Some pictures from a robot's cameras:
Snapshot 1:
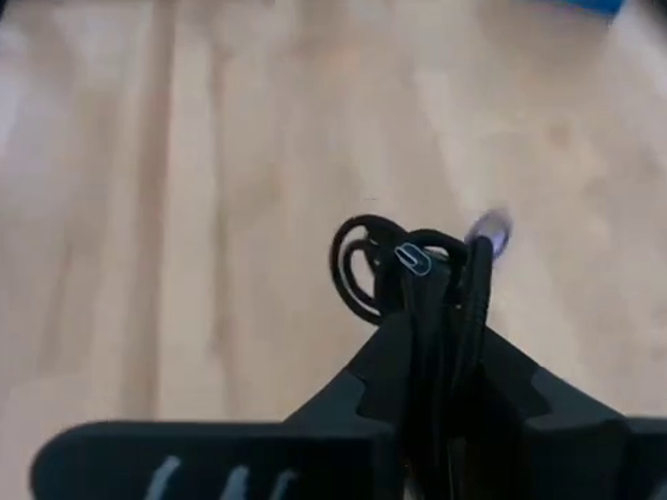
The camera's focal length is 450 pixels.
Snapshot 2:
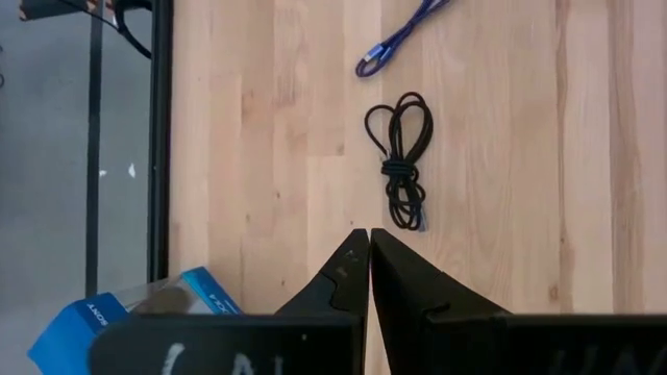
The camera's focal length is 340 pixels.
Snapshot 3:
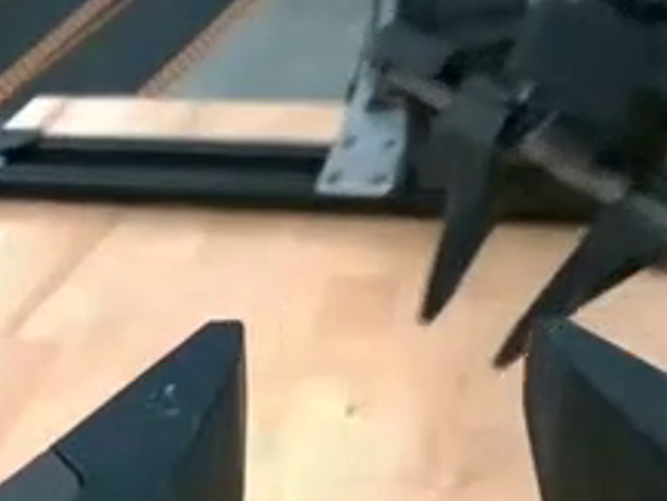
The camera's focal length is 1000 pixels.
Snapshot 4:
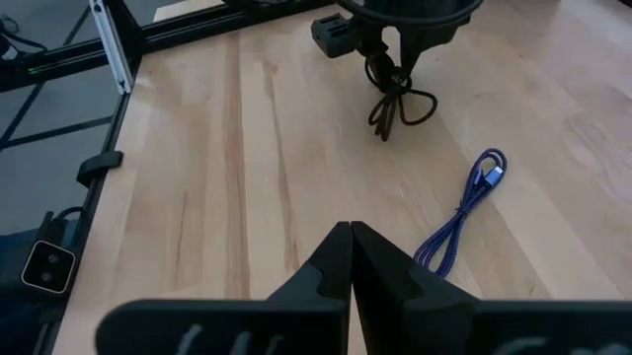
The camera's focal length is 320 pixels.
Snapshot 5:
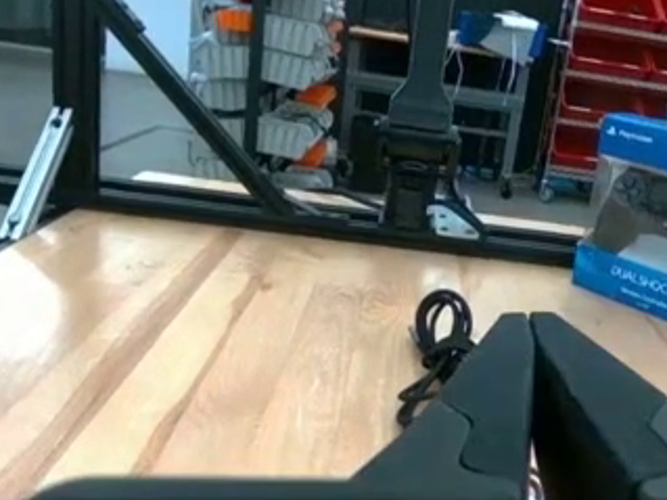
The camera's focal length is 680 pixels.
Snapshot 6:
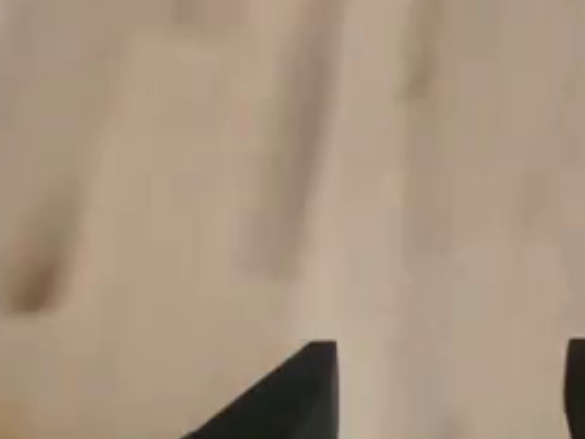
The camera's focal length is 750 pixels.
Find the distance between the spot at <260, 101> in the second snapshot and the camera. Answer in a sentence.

The distance between the lens and the spot at <260, 101> in the second snapshot is 0.443 m.

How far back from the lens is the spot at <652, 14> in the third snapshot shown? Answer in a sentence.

The spot at <652, 14> in the third snapshot shown has a depth from the camera of 0.363 m.

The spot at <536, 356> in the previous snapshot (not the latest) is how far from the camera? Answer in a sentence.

In camera coordinates, the spot at <536, 356> in the previous snapshot (not the latest) has a depth of 0.085 m.

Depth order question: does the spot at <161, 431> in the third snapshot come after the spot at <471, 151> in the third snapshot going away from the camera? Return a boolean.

False

